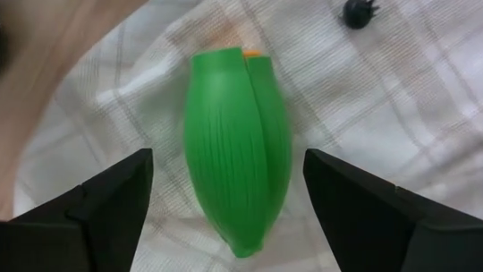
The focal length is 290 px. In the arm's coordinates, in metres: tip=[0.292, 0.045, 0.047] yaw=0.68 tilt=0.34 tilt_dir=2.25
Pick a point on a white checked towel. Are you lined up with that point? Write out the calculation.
White checked towel: at (386, 84)
Where the gripper would land: (235, 164)
Error right in the image ≈ 0.082 m
Error up in the image ≈ 0.033 m
Image right, in the arm's axes = (cos(yaw), sin(yaw)) = (cos(0.68), sin(0.68)) = (0.778, 0.629)
Image up, in the arm's axes = (-sin(yaw), cos(yaw)) = (-0.629, 0.778)
Move = error right · image right + error up · image up = 0.082 · (0.778, 0.629) + 0.033 · (-0.629, 0.778) = (0.043, 0.077) m
Goal = tip + move = (0.292, 0.045) + (0.043, 0.077) = (0.335, 0.122) m
Distance to move = √(0.043² + 0.077²) = 0.088 m
Lined up (within 0.02 m)? 0.088 ≥ 0.02, so no
